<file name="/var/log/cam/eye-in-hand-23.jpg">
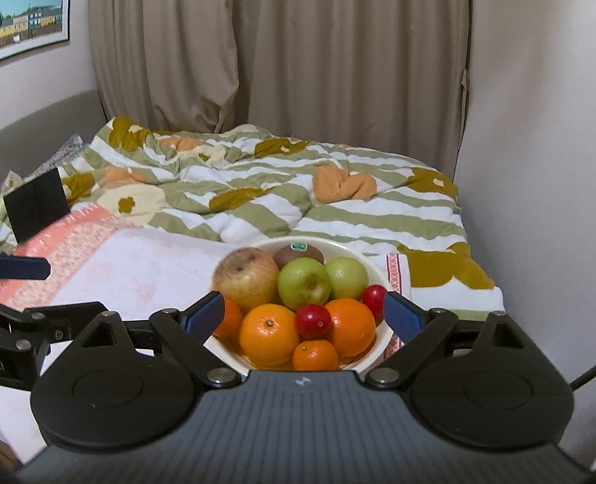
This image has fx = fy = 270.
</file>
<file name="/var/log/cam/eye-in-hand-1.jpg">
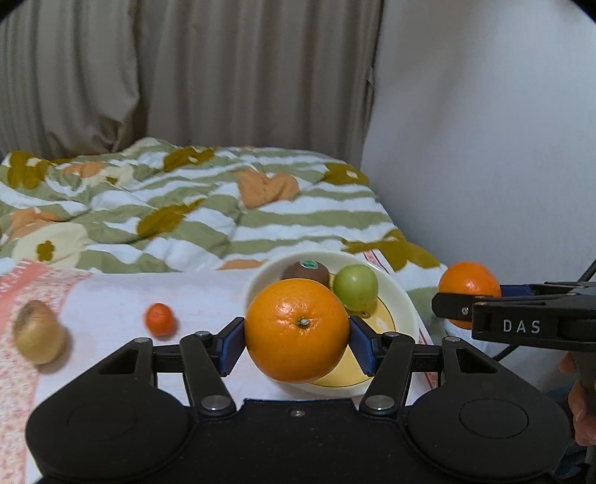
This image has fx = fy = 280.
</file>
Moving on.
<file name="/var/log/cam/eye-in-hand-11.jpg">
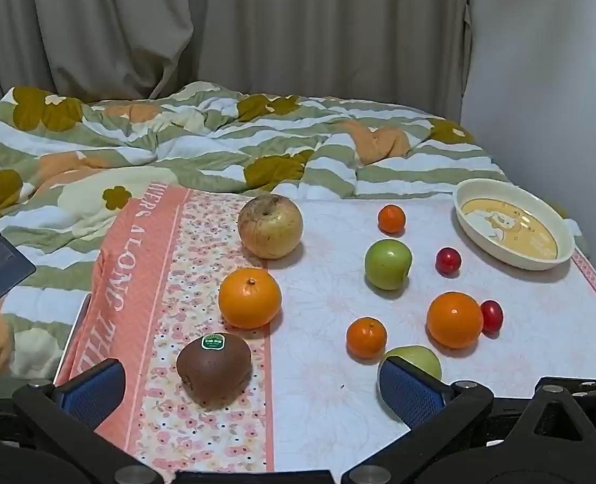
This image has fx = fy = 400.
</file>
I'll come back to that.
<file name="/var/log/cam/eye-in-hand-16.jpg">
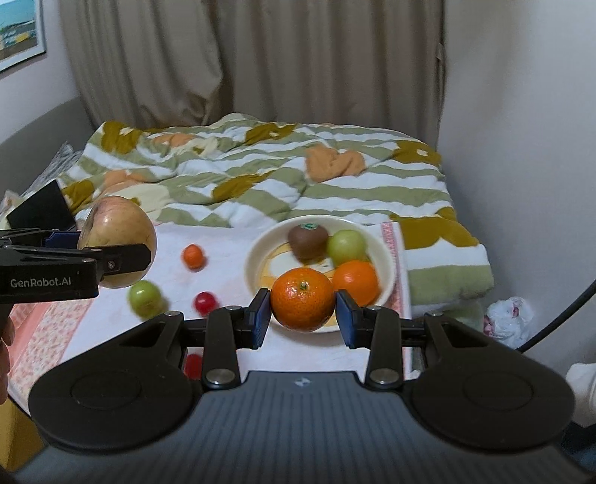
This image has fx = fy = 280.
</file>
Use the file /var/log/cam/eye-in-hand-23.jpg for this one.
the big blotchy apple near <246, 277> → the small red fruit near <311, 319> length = 0.076 m
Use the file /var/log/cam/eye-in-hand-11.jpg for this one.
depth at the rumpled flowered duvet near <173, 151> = 1.027 m
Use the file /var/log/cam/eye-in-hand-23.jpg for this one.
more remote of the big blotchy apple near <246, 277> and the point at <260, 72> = The point at <260, 72>
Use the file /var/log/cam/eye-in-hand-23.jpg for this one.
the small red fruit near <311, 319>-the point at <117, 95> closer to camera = The small red fruit near <311, 319>
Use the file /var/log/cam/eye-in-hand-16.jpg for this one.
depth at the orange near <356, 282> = 0.320 m
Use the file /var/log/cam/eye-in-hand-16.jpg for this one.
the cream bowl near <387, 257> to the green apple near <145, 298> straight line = 0.325 m
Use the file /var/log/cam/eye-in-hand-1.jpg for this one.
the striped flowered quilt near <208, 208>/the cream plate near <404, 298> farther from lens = The striped flowered quilt
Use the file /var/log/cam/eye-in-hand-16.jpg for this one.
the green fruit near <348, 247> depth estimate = 0.362 m
